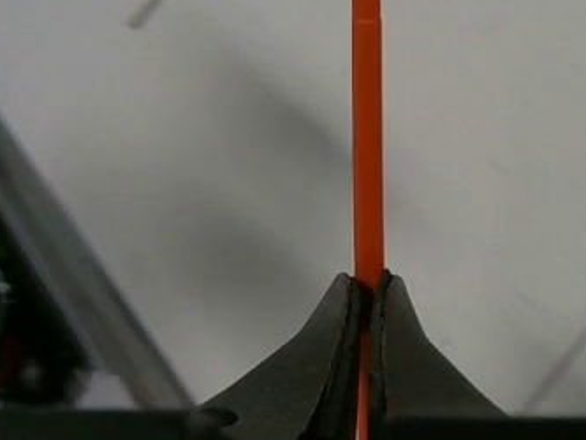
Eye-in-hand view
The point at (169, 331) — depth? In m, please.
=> 0.43
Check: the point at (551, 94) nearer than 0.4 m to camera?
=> Yes
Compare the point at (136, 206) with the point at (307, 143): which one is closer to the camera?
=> point at (307, 143)
